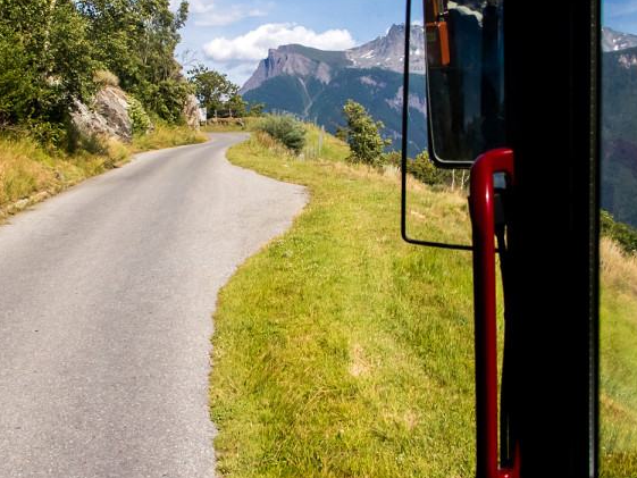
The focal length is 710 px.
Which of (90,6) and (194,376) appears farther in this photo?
(90,6)

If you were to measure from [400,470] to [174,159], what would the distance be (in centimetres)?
2437

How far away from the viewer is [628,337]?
51.9 inches

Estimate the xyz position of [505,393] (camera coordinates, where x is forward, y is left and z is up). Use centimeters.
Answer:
(147, -36, -30)

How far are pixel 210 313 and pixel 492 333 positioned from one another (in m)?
6.28

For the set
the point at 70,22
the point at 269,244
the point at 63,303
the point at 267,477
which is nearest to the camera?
the point at 267,477

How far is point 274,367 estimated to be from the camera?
5.73 metres

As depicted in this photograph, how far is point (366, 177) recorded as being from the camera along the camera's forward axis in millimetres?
20206

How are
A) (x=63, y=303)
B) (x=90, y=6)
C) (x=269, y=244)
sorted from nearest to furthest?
1. (x=63, y=303)
2. (x=269, y=244)
3. (x=90, y=6)

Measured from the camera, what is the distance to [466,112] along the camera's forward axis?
1547mm

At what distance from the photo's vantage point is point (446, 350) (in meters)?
5.96

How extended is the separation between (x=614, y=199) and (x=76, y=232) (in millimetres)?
11248

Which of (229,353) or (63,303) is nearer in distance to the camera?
(229,353)

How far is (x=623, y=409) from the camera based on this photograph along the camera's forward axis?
1.33 metres

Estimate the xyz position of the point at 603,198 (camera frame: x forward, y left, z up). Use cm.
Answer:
(130, -50, 8)

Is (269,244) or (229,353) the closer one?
(229,353)

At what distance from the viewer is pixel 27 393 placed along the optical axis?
5.36m

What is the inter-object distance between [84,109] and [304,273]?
21067mm

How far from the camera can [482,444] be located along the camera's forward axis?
1.35 m

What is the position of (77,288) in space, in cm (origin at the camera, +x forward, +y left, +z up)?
(819, 285, -58)

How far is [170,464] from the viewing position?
4428 mm

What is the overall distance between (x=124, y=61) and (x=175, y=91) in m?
20.9

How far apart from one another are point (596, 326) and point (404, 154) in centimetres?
58
